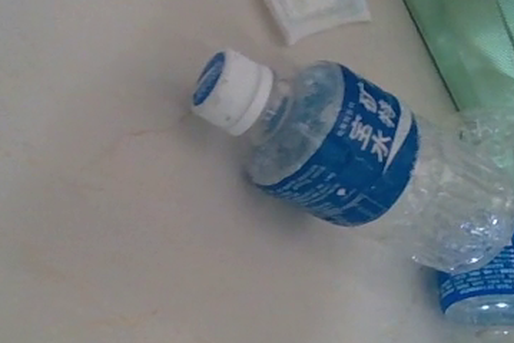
If the smaller bottle at (513, 302) started tipping sideways toward the blue-labelled bottle at (341, 148), which side of the smaller bottle at (513, 302), left or right as the camera sees it, would need a brace?
left

If we want the smaller bottle at (513, 302) and the blue-labelled bottle at (341, 148) less likely to touch, which way should the smaller bottle at (513, 302) be nudged sideways in the picture, right or left?
right

Cutting away the image from the top down, is the blue-labelled bottle at (341, 148) gone before the smaller bottle at (513, 302)?
yes

Plotting raw top-origin pixel (x, y) centers on a standard y-up chart, which point sits nearer the chart's bottom, the smaller bottle at (513, 302) or the blue-labelled bottle at (341, 148)?
the blue-labelled bottle

